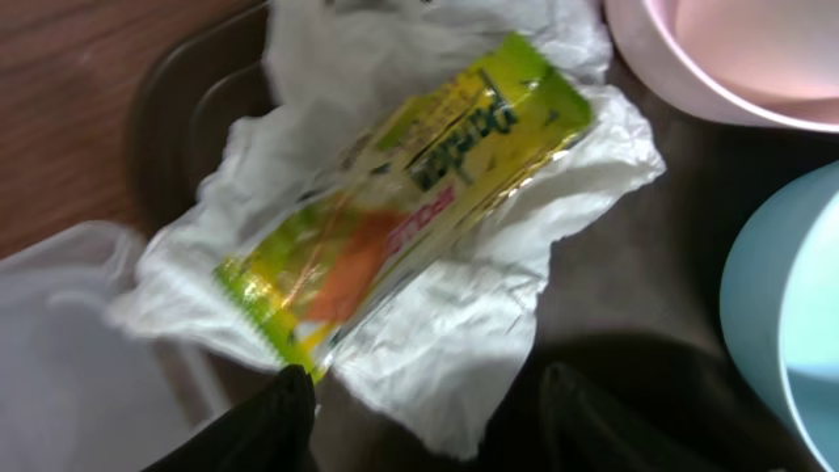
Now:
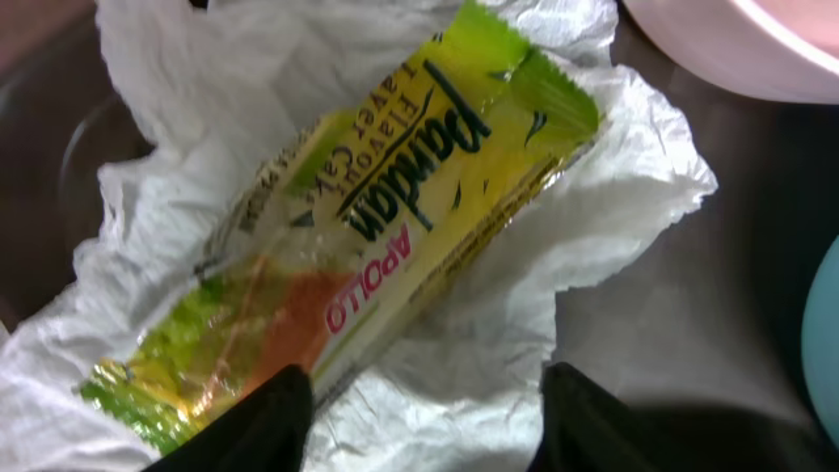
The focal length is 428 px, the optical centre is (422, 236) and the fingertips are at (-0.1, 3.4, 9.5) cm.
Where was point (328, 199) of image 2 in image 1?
[402, 156]
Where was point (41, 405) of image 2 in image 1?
[172, 288]
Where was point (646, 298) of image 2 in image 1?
[616, 253]
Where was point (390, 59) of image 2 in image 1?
[452, 65]
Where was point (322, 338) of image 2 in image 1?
[382, 258]
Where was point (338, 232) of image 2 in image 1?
[403, 182]
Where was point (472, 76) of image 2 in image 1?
[510, 82]
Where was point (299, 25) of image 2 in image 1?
[392, 35]
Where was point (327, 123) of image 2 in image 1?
[409, 104]
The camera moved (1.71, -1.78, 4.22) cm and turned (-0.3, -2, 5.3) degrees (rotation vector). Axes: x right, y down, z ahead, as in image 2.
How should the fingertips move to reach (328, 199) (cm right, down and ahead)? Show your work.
Match in image 1: (402, 156)
Lens distortion: small
Without the rotation = (402, 156) rotated by (0.3, 2, -5.3) degrees = (410, 155)
Disparity in x = 410 - 328 = 82 px
Pixels from centre = 410 - 422 = -12 px
Depth = (focal length * move right - pixels from centre * move ahead) / disparity = (428 * 1.71 - (-12) * 4.22) / 82 = (731.88 - (-50.64)) / 82 = 782.52 / 82 = 9.5 cm
Right of the camera = (x - centre x) * depth / focal length = (328 - 422) * 9.5 / 428 = -2.1 cm
Down from the camera = (y - centre y) * depth / focal length = (199 - 236) * 9.5 / 428 = -0.8 cm
Offset = (right, down, depth) - fingertips = (-2.1, -0.8, 9.5) - (-0.1, 3.4, 9.5) = (-2.0, -4.2, 0.0) cm
Between the fingers? no
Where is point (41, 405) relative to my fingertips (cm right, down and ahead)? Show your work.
Match in image 1: (172, 288)
Lens distortion: small
Without the rotation = (172, 288) rotated by (0.3, 2, -5.3) degrees = (197, 306)
Disparity in x = 197 - 41 = 156 px
Pixels from centre = 197 - 422 = -225 px
Depth = (focal length * move right - pixels from centre * move ahead) / disparity = (428 * 1.71 - (-225) * 4.22) / 156 = (731.88 - (-949.5)) / 156 = 1681.38 / 156 = 10.8 cm
Right of the camera ~ -9.8 cm
Down from the camera ~ 4.3 cm
Offset = (right, down, depth) - fingertips = (-9.8, 4.3, 10.8) - (-0.1, 3.4, 9.5) = (-9.7, 0.9, 1.3) cm
Between the fingers? no
